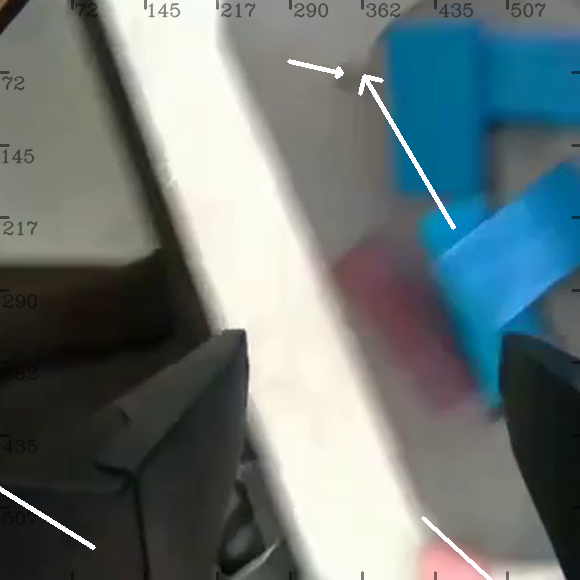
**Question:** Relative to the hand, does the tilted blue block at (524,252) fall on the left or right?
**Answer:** right

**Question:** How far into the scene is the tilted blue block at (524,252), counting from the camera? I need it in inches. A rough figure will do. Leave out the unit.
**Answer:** 8

